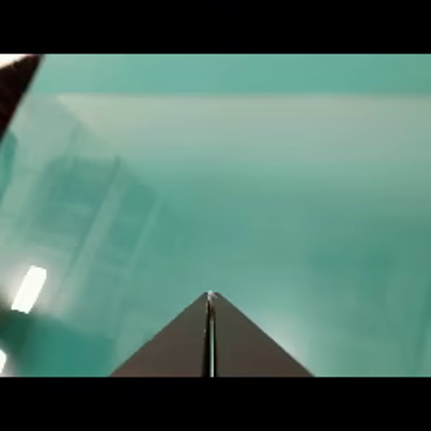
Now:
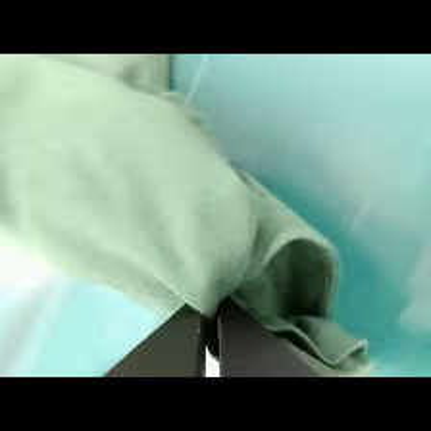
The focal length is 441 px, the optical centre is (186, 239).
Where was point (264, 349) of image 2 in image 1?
on the gripper
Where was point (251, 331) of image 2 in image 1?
on the gripper
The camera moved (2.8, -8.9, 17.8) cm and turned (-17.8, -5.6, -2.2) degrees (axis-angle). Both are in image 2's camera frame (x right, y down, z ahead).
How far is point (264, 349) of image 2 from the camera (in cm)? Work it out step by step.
In image 1: it moves with the camera, so can't triangulate
Estimated depth ≈ 12.1 cm
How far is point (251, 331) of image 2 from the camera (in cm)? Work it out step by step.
In image 1: it moves with the camera, so can't triangulate
Estimated depth ≈ 13.3 cm
